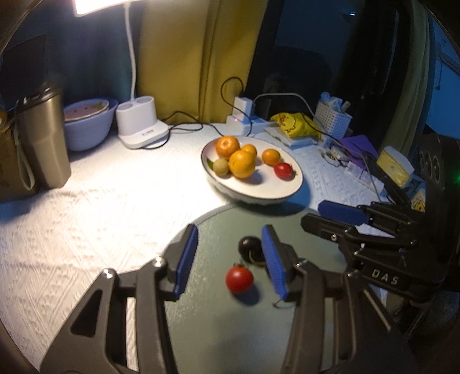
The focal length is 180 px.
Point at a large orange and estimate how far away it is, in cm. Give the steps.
Location: (227, 144)
Opposite edges: (218, 154), (235, 137)
Apparent size = √((235 − 218)² + (154 − 137)²) = 24 px
Actual size ≈ 4.3 cm
Distance = focal length × actual size ÷ apparent size = 180 × 4.3 ÷ 24 = 32.2 cm
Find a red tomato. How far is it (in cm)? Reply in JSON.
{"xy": [238, 278], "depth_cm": 14.5}
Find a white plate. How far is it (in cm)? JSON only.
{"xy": [264, 188], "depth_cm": 28.0}
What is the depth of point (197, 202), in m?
0.241
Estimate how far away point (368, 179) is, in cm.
34.6
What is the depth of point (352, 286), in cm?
5.3
